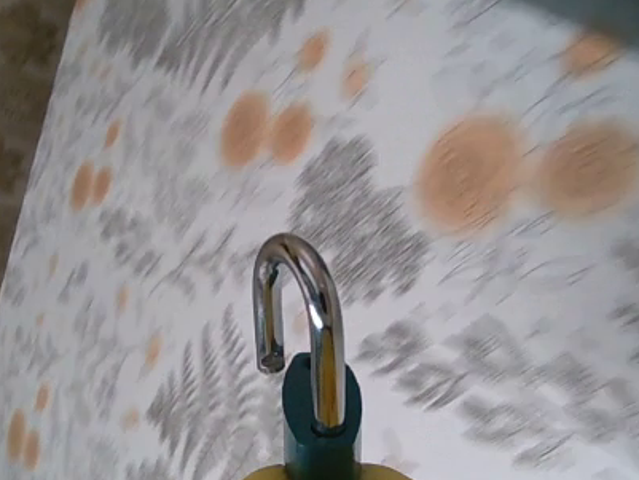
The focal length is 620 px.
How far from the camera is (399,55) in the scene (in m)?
0.25

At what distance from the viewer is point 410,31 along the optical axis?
248 mm

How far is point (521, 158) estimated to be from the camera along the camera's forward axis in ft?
0.65

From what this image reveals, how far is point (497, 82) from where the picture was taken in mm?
211

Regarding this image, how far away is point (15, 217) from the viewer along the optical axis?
2.213ft

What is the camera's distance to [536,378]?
17.8cm

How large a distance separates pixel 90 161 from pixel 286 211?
260 mm

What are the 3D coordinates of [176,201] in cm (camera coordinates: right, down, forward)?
(-8.3, -2.2, 36.2)

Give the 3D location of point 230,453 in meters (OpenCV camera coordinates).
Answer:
(-0.040, 0.096, 0.274)

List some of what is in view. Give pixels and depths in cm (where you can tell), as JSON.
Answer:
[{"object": "steel shackle", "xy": [295, 268]}, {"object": "padlock", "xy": [319, 404], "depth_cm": 8.2}]

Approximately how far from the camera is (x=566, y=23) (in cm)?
19.4

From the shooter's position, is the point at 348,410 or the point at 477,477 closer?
the point at 348,410

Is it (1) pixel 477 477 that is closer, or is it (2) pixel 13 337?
(1) pixel 477 477

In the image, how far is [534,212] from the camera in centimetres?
19.0

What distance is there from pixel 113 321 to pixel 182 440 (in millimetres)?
117

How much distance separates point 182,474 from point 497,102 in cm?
22.3

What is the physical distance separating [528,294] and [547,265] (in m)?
0.01
